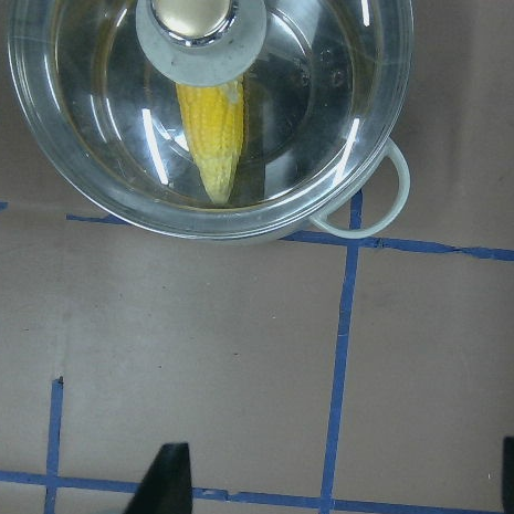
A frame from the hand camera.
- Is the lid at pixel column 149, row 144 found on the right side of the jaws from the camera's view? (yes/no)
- No
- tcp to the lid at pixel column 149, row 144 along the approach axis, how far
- 24.9 cm
